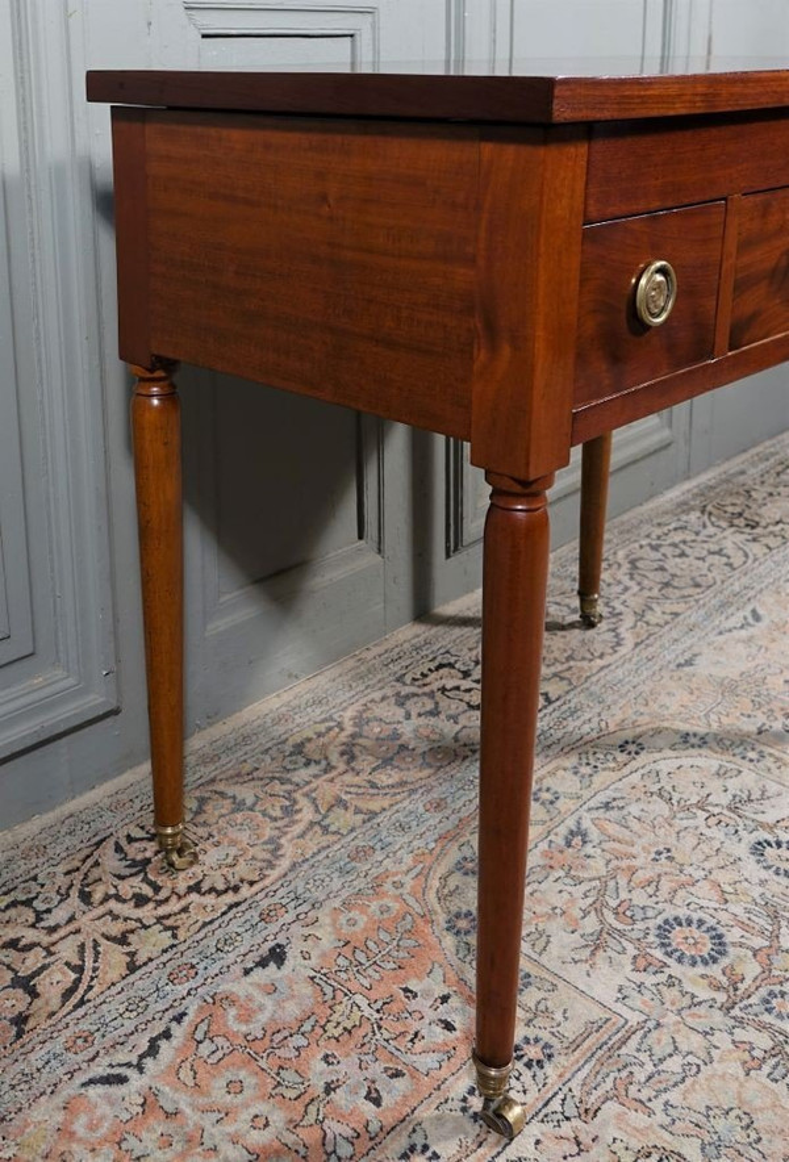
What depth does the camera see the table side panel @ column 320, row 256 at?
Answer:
The depth is 1.55 meters.
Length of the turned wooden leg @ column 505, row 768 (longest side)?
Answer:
0.48 meters, roughly.
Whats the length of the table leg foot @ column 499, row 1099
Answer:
Around 0.07 meters, longest side.
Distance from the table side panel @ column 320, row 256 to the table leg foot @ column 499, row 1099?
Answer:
I get 0.67 meters.
